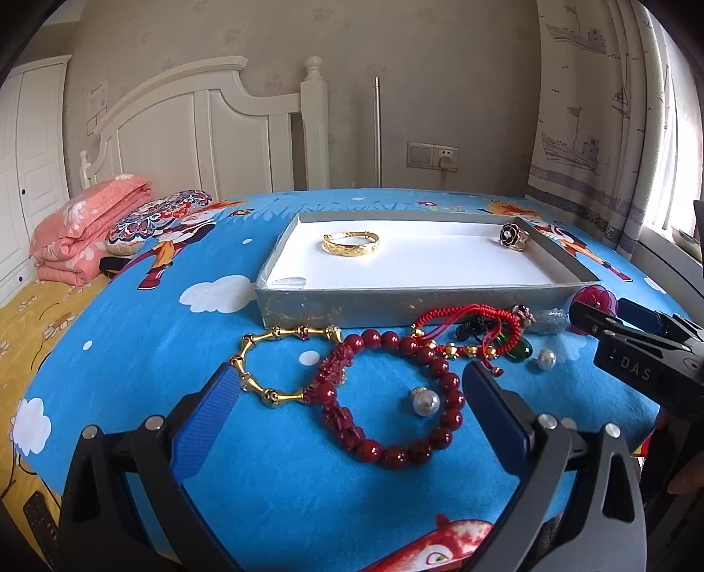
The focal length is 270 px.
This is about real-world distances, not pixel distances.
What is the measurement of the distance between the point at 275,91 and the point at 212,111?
0.808 ft

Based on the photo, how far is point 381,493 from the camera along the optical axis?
9.0 cm

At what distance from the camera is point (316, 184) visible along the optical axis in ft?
2.729

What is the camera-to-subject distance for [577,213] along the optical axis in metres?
0.477

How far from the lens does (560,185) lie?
1.609 feet

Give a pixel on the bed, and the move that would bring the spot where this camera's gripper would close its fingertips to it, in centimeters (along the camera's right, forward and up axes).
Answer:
(145,352), offset (-15.2, 2.5, -1.2)

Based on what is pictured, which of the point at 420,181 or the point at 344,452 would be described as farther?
the point at 420,181

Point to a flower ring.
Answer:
(512, 236)

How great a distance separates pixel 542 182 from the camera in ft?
1.772

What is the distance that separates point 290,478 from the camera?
0.314ft

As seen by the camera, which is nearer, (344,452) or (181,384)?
(344,452)

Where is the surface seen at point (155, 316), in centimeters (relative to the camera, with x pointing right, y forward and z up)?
(-17.0, 19.2, -2.3)

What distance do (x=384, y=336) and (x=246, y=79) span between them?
1.025 m

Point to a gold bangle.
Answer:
(350, 243)

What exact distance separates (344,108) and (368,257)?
2.401 ft

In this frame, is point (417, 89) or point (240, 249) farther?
point (417, 89)

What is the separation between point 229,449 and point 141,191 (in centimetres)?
123.3

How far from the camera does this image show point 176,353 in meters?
0.158

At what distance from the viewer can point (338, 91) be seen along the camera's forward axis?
0.709 m

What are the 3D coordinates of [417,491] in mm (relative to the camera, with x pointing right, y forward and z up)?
(28, 89, -85)
